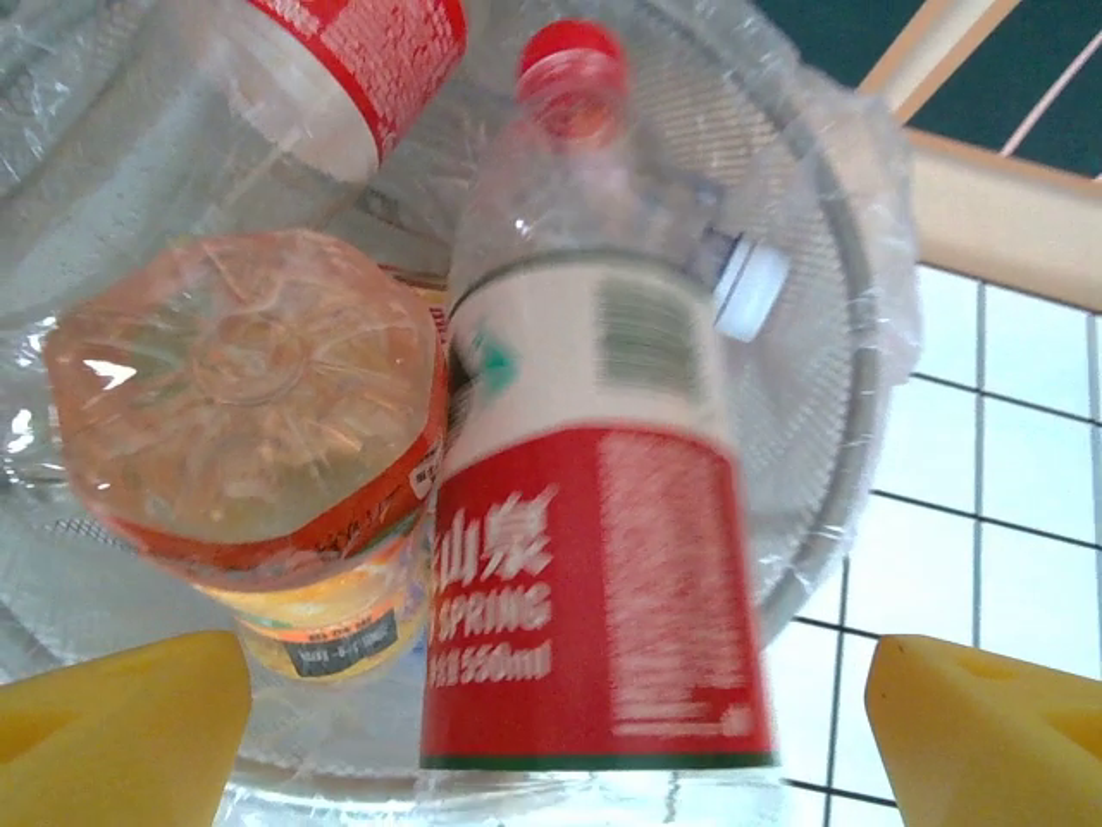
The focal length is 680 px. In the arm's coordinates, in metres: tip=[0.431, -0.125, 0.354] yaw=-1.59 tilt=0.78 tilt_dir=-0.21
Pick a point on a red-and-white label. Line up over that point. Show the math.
Red-and-white label: at (594, 638)
Going straight down, the gripper lands at: (550, 663)
Gap right in the picture ≈ 0.007 m
Gap up in the picture ≈ 0.004 m
Picture right, in the arm's axes = (cos(yaw), sin(yaw)) = (cos(-1.59), sin(-1.59)) = (-0.019, -1.000)
Picture up, in the arm's axes = (-sin(yaw), cos(yaw)) = (1.000, -0.019)
Move = gap right · picture right + gap up · picture up = 0.007 · (-0.019, -1.000) + 0.004 · (1.000, -0.019) = (0.004, -0.007) m
New position = tip + move = (0.431, -0.125) + (0.004, -0.007) = (0.435, -0.132) m
Distance to move = √(0.004² + (-0.007)²) = 0.008 m
Lined up already (within 0.02 m)? 0.008 < 0.02, so yes
